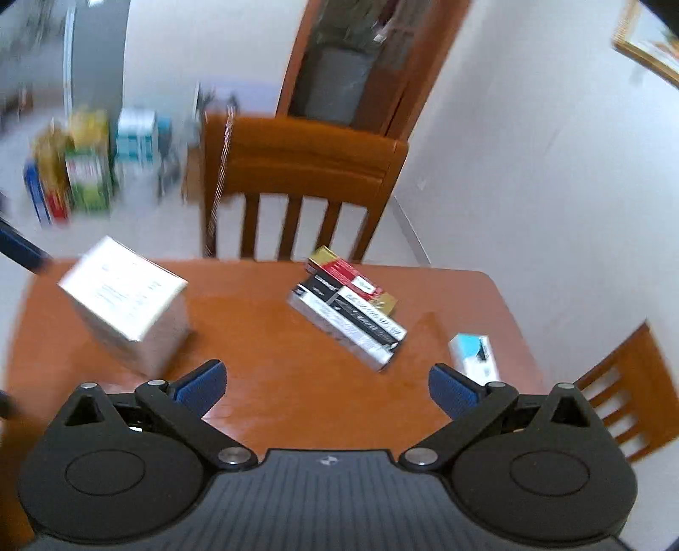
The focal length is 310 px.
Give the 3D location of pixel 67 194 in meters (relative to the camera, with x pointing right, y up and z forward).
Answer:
(-1.390, 0.523, 1.209)

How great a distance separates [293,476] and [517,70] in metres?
1.57

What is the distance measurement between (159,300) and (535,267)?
1.18 m

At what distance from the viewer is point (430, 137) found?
1.57m

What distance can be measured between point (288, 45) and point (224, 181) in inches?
46.70

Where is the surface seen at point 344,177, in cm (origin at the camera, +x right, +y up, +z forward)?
(3.1, 21.2, 56.4)

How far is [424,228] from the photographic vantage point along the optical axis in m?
1.66

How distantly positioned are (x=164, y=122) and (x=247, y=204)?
1275 millimetres

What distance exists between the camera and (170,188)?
1.55 metres

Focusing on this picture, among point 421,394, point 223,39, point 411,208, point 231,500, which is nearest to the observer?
point 231,500

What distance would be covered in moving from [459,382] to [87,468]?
0.12m

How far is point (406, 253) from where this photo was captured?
1715 mm

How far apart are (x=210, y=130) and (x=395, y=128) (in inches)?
61.70

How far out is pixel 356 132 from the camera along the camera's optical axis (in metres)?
0.53

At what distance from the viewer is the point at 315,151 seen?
522mm

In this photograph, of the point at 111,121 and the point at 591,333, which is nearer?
the point at 591,333

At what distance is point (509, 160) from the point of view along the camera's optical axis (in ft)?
3.52

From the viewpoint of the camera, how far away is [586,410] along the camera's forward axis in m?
0.06

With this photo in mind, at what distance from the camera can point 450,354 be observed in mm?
428

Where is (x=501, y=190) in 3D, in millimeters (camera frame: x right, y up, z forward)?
(725, 422, 1134)

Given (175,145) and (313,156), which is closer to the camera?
(313,156)

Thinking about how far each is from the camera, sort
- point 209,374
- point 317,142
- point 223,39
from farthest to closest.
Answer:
point 223,39 → point 317,142 → point 209,374

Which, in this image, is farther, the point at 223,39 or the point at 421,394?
the point at 223,39
